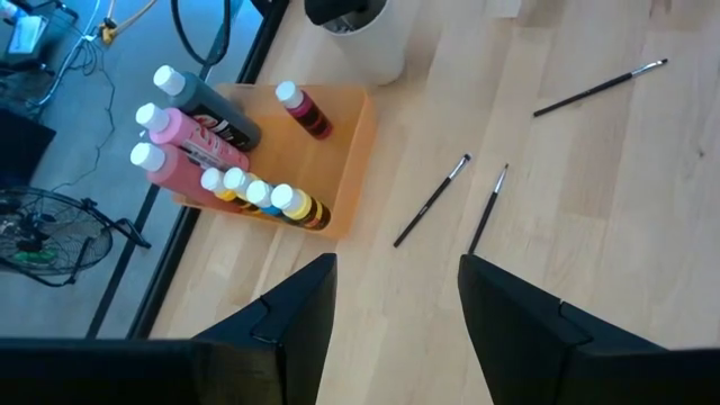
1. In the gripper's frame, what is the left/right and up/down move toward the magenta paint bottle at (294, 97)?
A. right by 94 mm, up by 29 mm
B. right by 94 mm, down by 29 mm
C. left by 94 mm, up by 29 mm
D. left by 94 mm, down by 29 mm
C.
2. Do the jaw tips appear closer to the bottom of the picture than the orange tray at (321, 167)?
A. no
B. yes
B.
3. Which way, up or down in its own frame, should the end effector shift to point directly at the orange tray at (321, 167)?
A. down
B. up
A.
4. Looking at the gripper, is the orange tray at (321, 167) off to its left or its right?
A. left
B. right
A.
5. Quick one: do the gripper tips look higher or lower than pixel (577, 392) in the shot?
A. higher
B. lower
A.
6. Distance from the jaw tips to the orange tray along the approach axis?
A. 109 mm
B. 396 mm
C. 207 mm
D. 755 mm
B.
